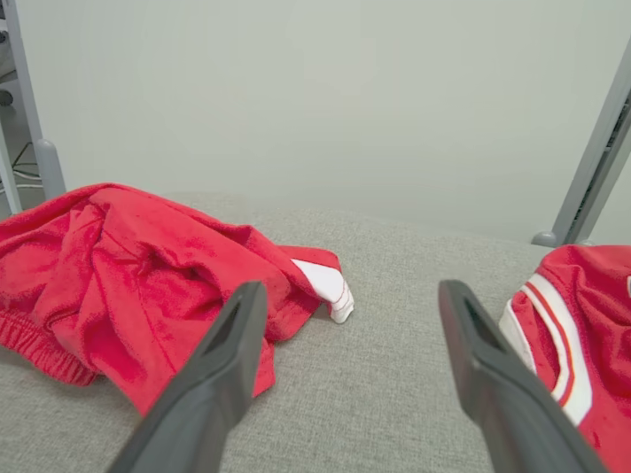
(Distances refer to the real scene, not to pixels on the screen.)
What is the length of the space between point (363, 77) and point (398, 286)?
0.466 m

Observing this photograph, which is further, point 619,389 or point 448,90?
point 448,90

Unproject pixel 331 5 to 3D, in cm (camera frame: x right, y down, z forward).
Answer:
(2.4, -33.6, 65.3)

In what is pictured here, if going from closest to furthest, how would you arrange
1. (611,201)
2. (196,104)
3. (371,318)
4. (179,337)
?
(179,337), (371,318), (611,201), (196,104)

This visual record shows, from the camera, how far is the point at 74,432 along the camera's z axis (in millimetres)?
207

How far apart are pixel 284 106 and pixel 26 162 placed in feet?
3.248

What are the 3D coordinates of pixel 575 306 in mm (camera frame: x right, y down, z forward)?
(156, 42, 243)

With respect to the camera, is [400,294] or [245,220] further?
[245,220]

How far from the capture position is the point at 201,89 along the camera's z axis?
0.762m

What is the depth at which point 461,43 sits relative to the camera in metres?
0.631

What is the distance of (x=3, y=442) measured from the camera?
7.96 inches

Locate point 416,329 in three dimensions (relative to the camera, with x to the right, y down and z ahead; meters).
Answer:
(0.066, 0.061, 0.276)

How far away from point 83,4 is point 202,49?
0.204 m

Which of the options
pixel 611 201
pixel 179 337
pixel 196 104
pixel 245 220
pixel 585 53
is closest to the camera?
pixel 179 337

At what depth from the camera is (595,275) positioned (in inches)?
9.63

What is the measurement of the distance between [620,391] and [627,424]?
3.0 cm

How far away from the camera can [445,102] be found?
2.210ft

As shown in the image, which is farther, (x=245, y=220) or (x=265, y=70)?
(x=265, y=70)

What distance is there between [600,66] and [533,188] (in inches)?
7.86

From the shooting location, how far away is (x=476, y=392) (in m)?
0.075

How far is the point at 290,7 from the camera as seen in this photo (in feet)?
2.193

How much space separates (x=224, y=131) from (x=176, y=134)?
92mm

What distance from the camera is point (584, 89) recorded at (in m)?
0.613
